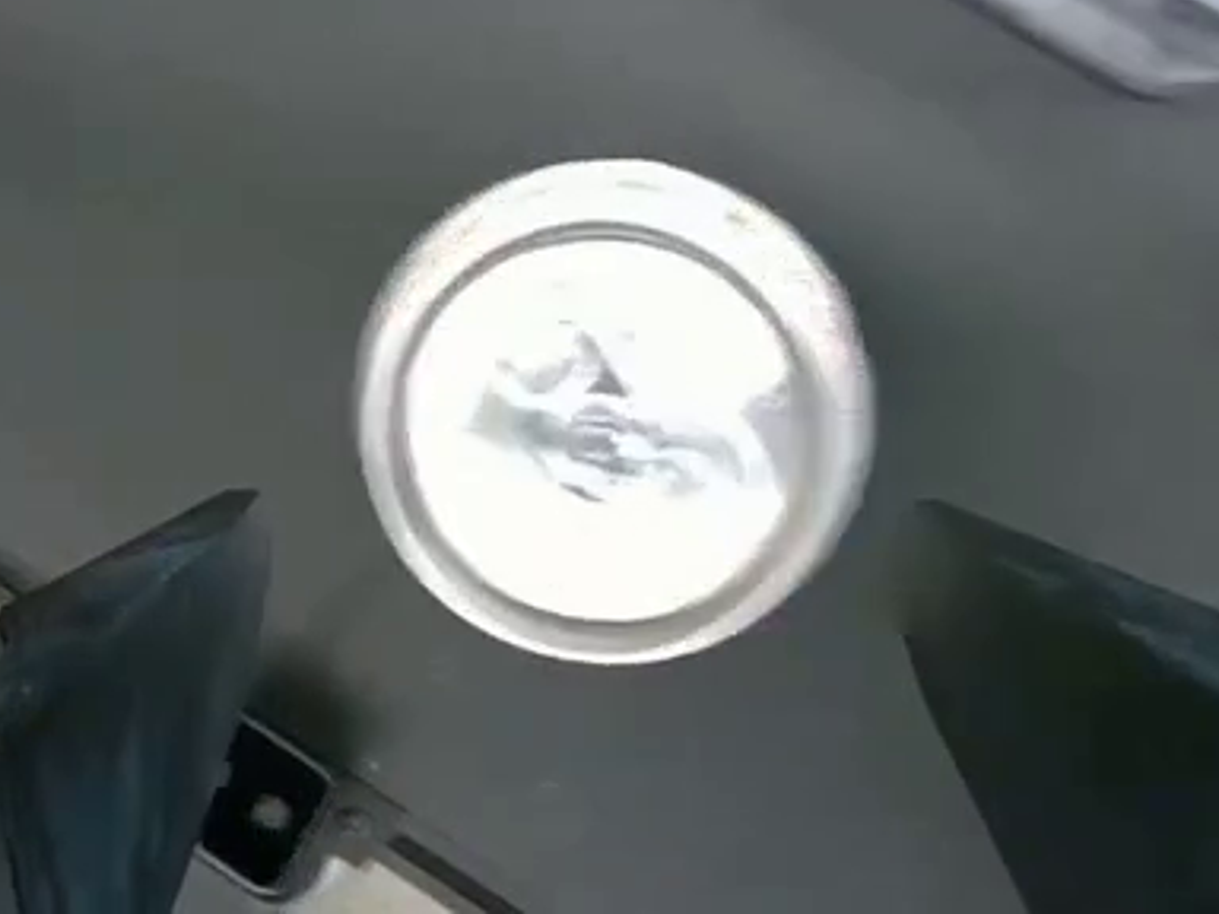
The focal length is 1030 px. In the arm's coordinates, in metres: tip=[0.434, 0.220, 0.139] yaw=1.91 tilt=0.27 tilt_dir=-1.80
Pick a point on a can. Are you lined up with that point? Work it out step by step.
Can: pixel (614, 372)
Where the gripper would land: (612, 450)
Error right in the image ≈ 0.000 m
Error up in the image ≈ 0.011 m
Image right, in the arm's axes = (cos(yaw), sin(yaw)) = (cos(1.91), sin(1.91)) = (-0.333, 0.943)
Image up, in the arm's axes = (-sin(yaw), cos(yaw)) = (-0.943, -0.333)
Move = error right * image right + error up * image up = 0.000 * (-0.333, 0.943) + 0.011 * (-0.943, -0.333) = (-0.010, -0.004) m
Target = tip + move = (0.434, 0.220) + (-0.010, -0.004) = (0.424, 0.216) m
Length of the move = sqrt((-0.010)^2 + (-0.004)^2) = 0.011 m
Lined up (within 0.02 m)? 0.011 < 0.02, so yes
